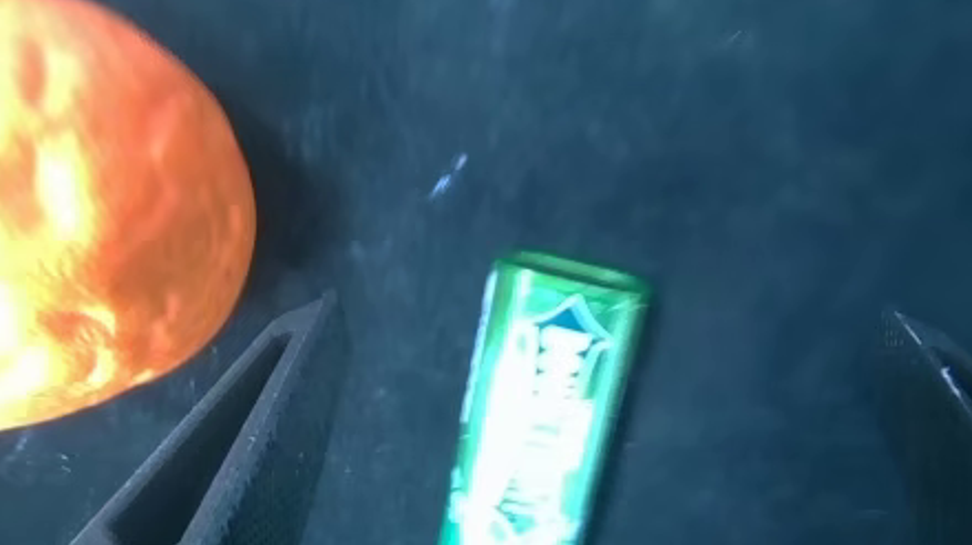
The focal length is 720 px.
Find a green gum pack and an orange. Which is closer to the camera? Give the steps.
Green gum pack: pixel (537, 444), depth ≈ 14.4 cm
Orange: pixel (29, 221), depth ≈ 9.1 cm
Depths: 9.1 < 14.4
Closer: orange
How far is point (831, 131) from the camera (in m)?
0.135
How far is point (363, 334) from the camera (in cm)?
15.5
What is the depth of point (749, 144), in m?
0.137
